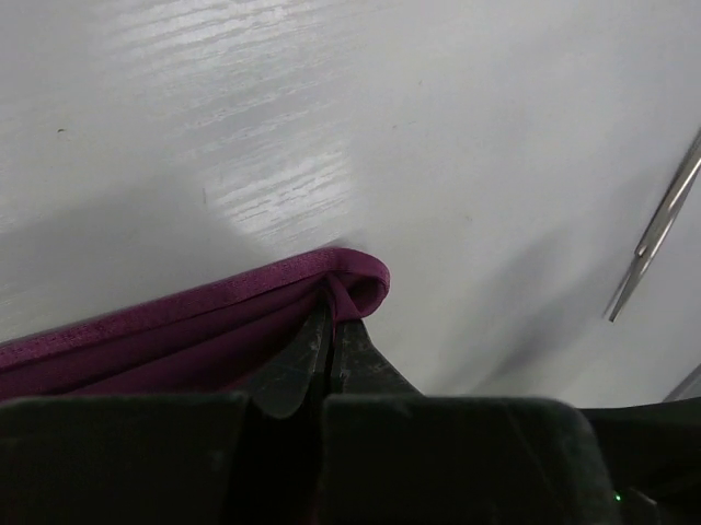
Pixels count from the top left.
How far from the camera would you say the spot at pixel 380,35 is (millimeters)? Roughly is fine. Leave out the unit.
124
Estimate how far the spot at pixel 380,35 lies from the spot at pixel 504,318 in the physical scene. [millimeters] Roughly is fine. Leave out the unit.
154
Is the spot at pixel 1,252 more in the foreground than the spot at pixel 504,318? (yes/no)
yes
